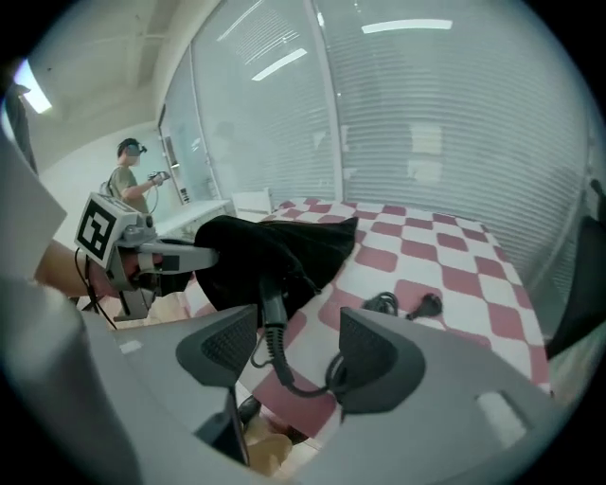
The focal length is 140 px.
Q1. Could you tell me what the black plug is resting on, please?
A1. On the checkered tablecloth.

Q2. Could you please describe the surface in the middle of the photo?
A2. It is a table covered with a red and white checkered cloth.

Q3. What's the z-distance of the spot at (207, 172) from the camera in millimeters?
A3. 1109

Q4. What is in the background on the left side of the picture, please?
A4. It is a person standing and wearing something dark on their head.

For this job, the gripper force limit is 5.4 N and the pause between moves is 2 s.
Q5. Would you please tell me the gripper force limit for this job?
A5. 5.4 N

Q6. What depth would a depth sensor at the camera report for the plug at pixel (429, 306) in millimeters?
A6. 153

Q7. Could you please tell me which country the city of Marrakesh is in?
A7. Marrakesh is in Morocco.

